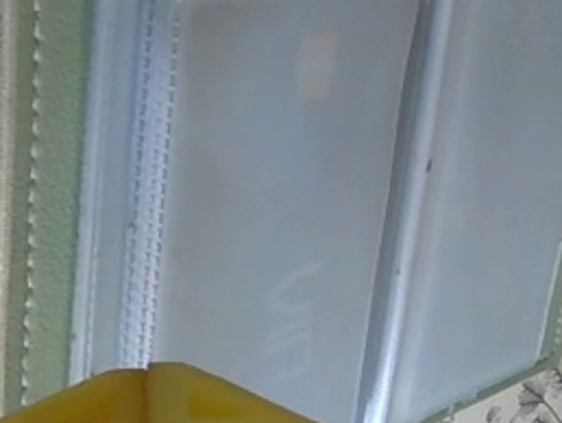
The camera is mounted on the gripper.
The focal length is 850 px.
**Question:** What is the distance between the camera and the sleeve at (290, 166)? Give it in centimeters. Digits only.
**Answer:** 13.0

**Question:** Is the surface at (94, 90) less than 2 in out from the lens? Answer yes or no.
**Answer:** no

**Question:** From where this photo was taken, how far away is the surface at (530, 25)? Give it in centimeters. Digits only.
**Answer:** 17.3

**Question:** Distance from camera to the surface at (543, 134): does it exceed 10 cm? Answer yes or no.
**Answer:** yes

